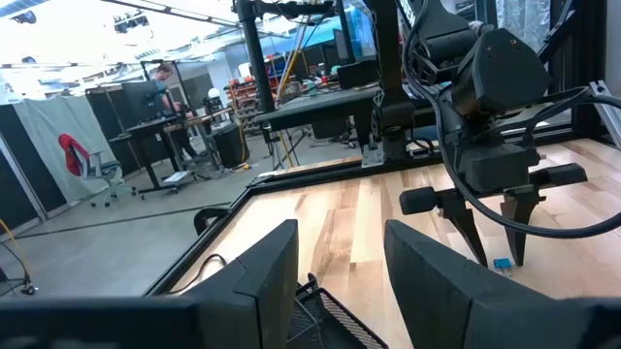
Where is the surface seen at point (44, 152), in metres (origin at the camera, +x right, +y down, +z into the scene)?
(-3.243, -0.292, 3.746)

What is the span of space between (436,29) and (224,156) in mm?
3727

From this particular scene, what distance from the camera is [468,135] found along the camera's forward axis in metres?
0.324

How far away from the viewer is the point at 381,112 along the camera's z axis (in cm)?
64.3

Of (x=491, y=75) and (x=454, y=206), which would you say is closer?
(x=491, y=75)

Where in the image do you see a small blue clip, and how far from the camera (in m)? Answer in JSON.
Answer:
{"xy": [501, 262], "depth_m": 0.344}

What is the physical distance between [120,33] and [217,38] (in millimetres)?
1279

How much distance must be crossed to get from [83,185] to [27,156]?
2.101ft

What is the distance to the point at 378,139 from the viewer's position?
0.827 metres

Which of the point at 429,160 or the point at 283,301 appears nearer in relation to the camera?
the point at 283,301

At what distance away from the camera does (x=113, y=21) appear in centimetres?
416.6

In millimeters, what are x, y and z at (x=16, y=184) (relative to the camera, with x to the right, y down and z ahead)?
(-3368, 89, 3537)

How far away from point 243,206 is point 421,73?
479 mm

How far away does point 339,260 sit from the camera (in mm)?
431

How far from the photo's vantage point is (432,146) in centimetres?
66.0

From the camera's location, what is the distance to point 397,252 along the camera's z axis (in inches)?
3.63

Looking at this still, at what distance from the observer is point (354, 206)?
1.857 feet

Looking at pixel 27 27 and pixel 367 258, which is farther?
pixel 27 27
